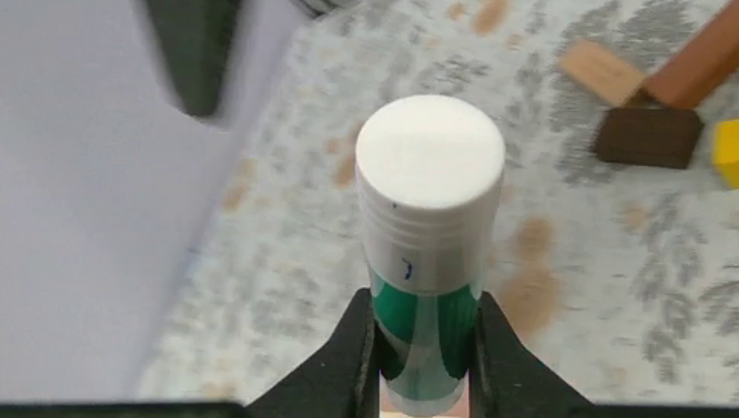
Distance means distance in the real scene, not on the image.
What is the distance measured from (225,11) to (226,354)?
0.514m

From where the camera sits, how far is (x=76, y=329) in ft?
2.231

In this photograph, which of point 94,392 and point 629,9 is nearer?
point 629,9

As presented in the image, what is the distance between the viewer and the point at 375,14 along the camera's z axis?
2.366 feet

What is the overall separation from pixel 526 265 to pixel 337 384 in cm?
31.8

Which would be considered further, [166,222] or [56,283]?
[166,222]

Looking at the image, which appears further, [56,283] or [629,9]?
[56,283]

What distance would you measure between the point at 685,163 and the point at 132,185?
22.54 inches

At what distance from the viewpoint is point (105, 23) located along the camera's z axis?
2.389 ft

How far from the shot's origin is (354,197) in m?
0.574

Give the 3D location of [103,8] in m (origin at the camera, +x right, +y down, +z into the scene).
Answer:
(-0.277, -0.211, 0.728)

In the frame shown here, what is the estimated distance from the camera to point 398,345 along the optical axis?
115 mm

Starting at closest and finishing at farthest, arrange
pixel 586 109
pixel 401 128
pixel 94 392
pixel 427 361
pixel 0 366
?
pixel 401 128 < pixel 427 361 < pixel 586 109 < pixel 0 366 < pixel 94 392

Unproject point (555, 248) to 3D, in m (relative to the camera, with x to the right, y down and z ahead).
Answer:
(0.111, 0.023, 0.383)

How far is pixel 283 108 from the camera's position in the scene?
2.545 feet

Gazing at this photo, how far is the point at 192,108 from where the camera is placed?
128mm

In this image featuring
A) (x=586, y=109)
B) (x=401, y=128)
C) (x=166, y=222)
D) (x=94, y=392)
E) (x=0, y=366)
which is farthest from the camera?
(x=166, y=222)

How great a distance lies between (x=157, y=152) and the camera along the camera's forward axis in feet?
2.460

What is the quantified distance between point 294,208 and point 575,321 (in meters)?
0.350

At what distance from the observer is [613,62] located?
400 millimetres

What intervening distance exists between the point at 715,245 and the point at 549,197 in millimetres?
115

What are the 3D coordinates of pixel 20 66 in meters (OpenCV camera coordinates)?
(-0.332, -0.136, 0.671)

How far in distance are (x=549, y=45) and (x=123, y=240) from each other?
0.481 metres
